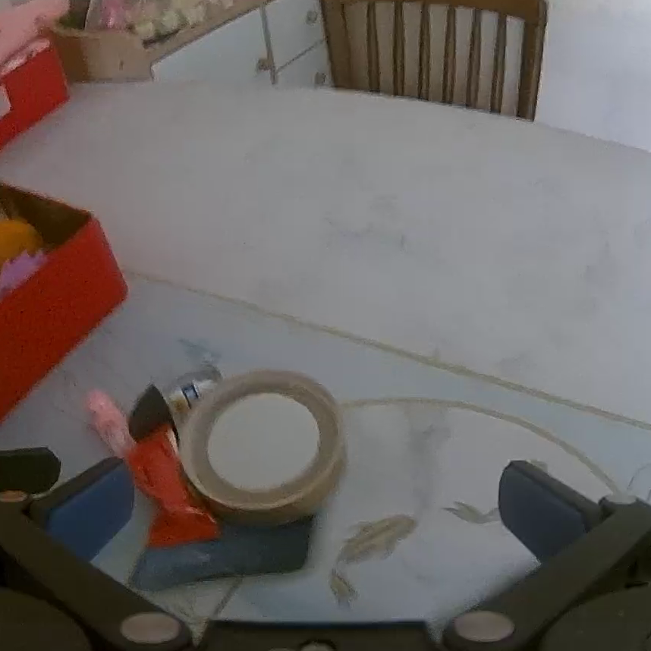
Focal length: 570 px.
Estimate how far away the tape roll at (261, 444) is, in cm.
25.9
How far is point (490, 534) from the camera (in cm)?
23.0
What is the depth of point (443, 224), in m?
0.381
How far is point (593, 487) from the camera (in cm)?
23.6
